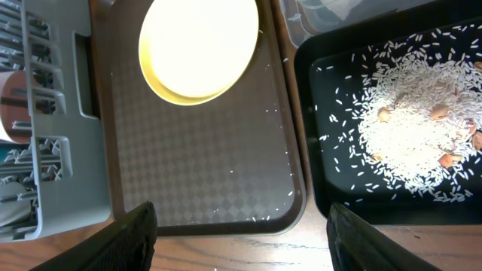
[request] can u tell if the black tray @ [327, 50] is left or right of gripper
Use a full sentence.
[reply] Relative to the gripper, the black tray @ [327, 50] is on the right.
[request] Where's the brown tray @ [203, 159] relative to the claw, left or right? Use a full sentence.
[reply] To center on the brown tray @ [203, 159], the arm must translate left.
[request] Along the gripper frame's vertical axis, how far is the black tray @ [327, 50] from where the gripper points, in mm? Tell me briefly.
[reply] The gripper should go 45 mm up.
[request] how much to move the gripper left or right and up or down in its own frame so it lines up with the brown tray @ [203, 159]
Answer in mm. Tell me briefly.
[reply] The gripper should go 48 mm left and 96 mm down.
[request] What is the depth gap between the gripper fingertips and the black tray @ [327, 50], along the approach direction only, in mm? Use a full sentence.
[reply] To be level with the black tray @ [327, 50], the gripper must still advance 204 mm.
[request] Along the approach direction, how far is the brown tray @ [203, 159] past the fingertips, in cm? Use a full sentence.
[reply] The approach depth from the fingertips to the brown tray @ [203, 159] is about 21.4 cm.
